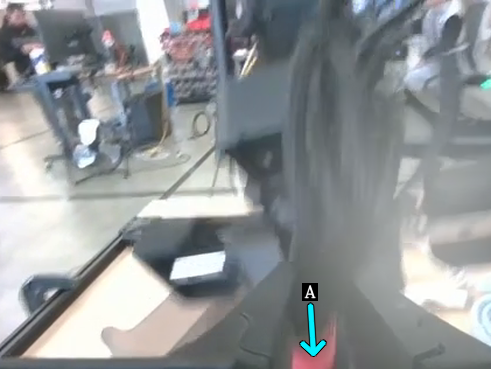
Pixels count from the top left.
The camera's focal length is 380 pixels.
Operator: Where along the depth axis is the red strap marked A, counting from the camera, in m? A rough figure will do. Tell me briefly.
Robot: 0.12 m or so.
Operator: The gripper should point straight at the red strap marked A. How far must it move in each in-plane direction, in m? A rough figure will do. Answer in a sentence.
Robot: That's 0.00 m to the left and 0.03 m down.
